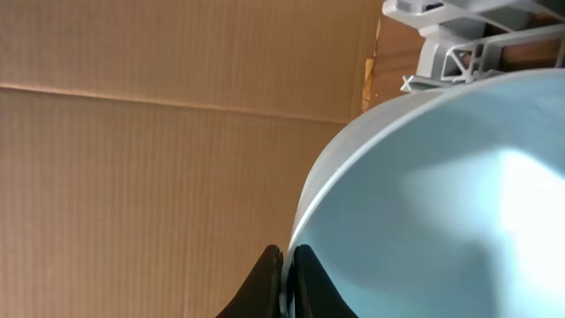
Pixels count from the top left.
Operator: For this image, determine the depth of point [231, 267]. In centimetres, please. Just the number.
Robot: 36.1
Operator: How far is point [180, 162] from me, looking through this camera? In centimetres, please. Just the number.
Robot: 32.0
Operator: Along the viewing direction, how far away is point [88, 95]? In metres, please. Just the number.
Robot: 0.281
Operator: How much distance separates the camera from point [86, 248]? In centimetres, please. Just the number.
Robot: 30.1
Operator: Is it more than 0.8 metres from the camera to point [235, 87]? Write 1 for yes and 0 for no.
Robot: 0
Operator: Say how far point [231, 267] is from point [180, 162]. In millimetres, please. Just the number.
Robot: 146
